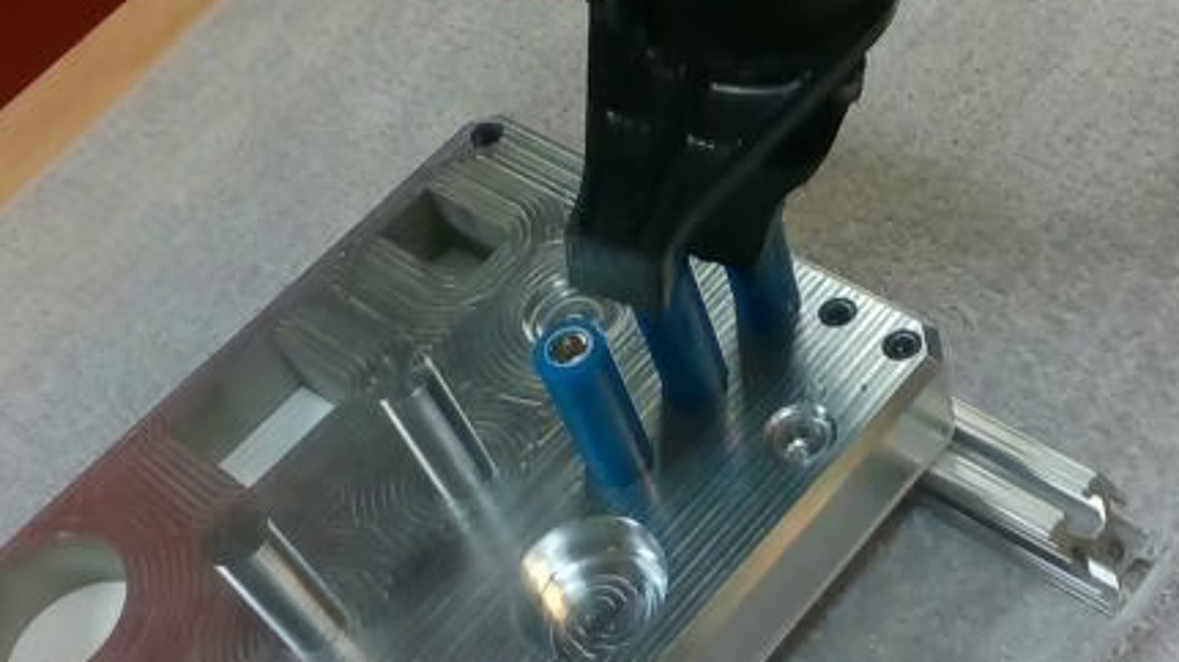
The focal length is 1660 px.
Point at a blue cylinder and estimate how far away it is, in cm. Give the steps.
Location: (570, 356)
Edge pixels: (564, 420), (627, 388)
Apparent size = √((627 − 564)² + (420 − 388)²) = 71 px
Actual size ≈ 1.7 cm
Depth = focal length × actual size ÷ apparent size = 1660 × 1.7 ÷ 71 = 39.7 cm
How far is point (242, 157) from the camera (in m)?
0.61
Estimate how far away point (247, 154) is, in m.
0.61
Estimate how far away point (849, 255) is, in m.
0.52
